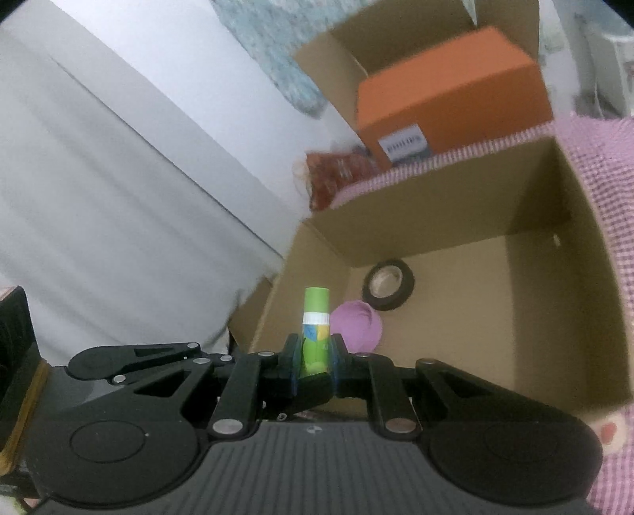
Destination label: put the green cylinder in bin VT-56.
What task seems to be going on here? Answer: The gripper seems to be putting a green cylindrical item into a cardboard box or taking it out.
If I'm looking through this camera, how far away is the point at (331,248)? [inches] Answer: 15.3 inches
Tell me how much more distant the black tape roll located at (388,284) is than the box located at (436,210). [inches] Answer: 2.4 inches
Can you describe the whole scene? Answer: A black two-fingered gripper at the bottom of the view holds a green cylinder with a white band and a blue and yellow patch. Beyond it, an open cardboard box with a black tape roll and a pinkish-purple round item sits on a pink and white checked cloth. Further back there is another open box with an orange side and a white label, along with a pale sheet-like surface on the left.
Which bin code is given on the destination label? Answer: Bin VT-56
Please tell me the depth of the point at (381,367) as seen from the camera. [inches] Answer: 3.6 inches
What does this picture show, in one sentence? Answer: A black gripper holds a green cylindrical item near an open cardboard box that contains a roll of black tape and a round pinkish-purple object.
